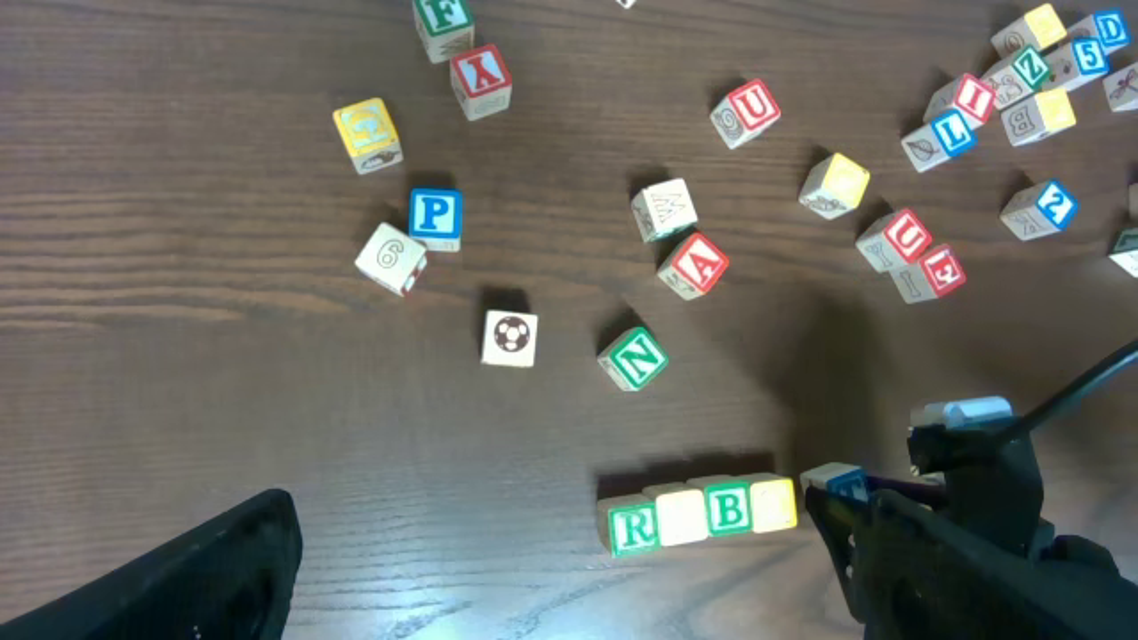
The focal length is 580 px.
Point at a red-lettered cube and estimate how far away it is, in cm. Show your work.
Pixel: (697, 264)
Edges: (674, 291), (714, 245)
Span in pixels = √((714 - 674)² + (291 - 245)²) = 61 px
True span ≈ 3.9 cm
Depth = focal length · true span / span in pixels = 580 · 3.9 / 61 = 37.1 cm
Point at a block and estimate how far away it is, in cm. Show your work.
Pixel: (365, 125)
Edges: (355, 103), (381, 167)
Span in pixels = √((381 - 355)² + (167 - 103)²) = 69 px
True span ≈ 3.9 cm
Depth = focal length · true span / span in pixels = 580 · 3.9 / 69 = 32.8 cm
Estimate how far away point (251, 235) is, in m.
0.349
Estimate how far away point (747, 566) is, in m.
0.381
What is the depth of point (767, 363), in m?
0.401
